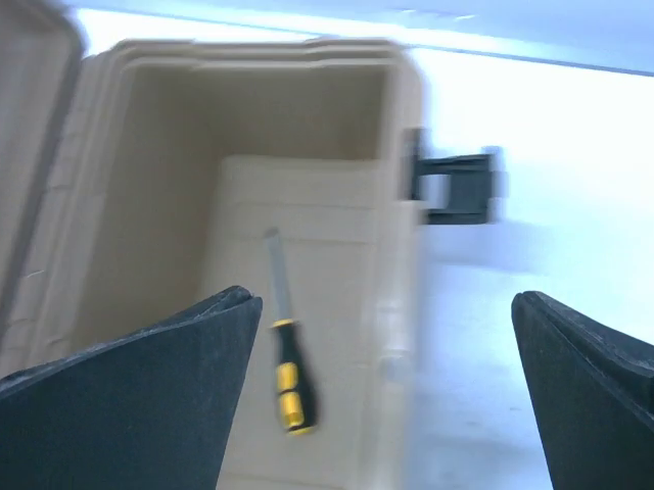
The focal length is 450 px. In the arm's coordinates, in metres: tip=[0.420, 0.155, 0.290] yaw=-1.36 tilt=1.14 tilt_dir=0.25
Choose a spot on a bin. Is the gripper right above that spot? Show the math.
Bin: at (155, 148)
Where the gripper would land: (404, 328)
Gap right in the picture ~ -0.204 m
Gap up in the picture ~ 0.148 m
Picture right, in the arm's axes = (cos(yaw), sin(yaw)) = (cos(-1.36), sin(-1.36)) = (0.209, -0.978)
Picture up, in the arm's axes = (-sin(yaw), cos(yaw)) = (0.978, 0.209)
Move = gap right * picture right + gap up * picture up = -0.204 * (0.209, -0.978) + 0.148 * (0.978, 0.209) = (0.102, 0.230) m
New position = tip + move = (0.420, 0.155) + (0.102, 0.230) = (0.522, 0.385) m
Distance to move = sqrt(0.102**2 + 0.230**2) = 0.252 m
Lined up (within 0.02 m)? 0.252 >= 0.02, so no
